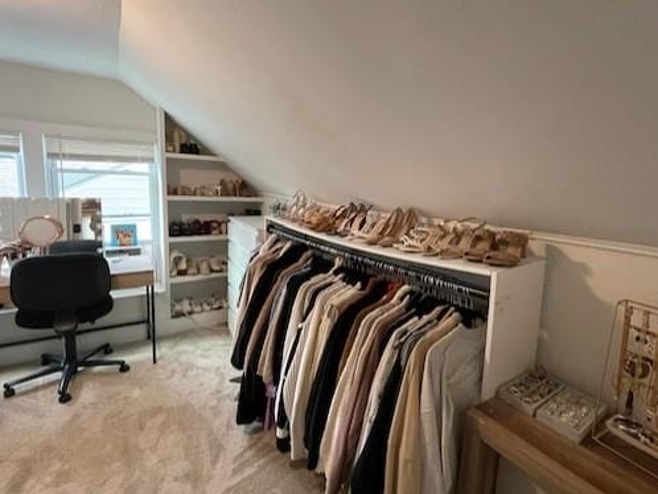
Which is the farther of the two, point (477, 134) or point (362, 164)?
point (362, 164)

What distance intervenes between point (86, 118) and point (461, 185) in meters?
3.01

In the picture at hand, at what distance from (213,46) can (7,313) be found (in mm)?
2678

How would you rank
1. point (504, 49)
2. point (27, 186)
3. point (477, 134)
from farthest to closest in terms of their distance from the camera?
point (27, 186) > point (477, 134) > point (504, 49)

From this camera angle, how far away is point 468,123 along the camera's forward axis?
3.37ft

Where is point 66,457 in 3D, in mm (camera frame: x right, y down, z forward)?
(-1308, 1054, 1996)

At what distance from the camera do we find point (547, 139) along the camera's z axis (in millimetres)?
906

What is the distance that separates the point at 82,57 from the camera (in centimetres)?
243

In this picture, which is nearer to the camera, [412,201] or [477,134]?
[477,134]

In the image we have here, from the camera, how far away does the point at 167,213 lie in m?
3.20

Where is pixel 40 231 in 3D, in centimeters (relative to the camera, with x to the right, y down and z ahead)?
(-193, -12, 259)

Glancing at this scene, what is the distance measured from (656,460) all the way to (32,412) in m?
3.04

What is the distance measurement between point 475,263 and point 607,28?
2.51 ft

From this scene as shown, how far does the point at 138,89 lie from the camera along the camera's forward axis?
2.95m

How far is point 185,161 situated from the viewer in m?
3.35

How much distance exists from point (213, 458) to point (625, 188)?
83.6 inches

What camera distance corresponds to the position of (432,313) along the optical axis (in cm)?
132

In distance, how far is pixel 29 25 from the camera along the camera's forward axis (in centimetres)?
192

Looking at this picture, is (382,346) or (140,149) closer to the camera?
(382,346)

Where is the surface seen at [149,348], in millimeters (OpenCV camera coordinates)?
(-1470, 829, 3179)

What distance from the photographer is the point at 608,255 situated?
1092mm

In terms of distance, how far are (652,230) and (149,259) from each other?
3145 mm

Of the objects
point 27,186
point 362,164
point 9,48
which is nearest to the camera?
point 362,164
